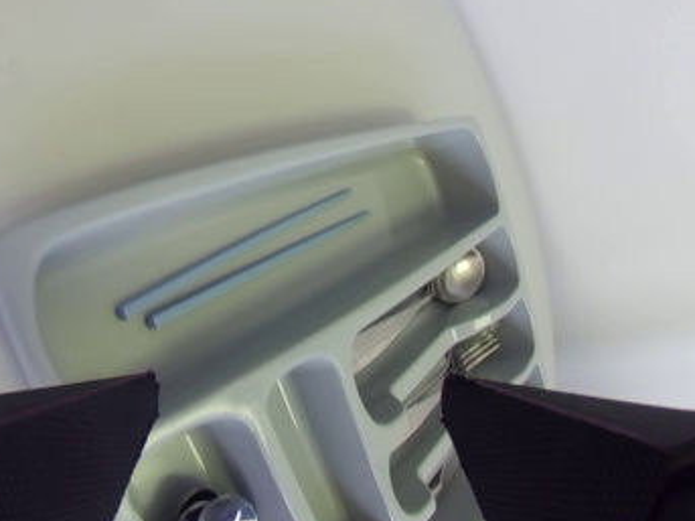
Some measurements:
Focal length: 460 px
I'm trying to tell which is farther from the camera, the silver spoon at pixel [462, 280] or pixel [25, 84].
It would be the silver spoon at pixel [462, 280].
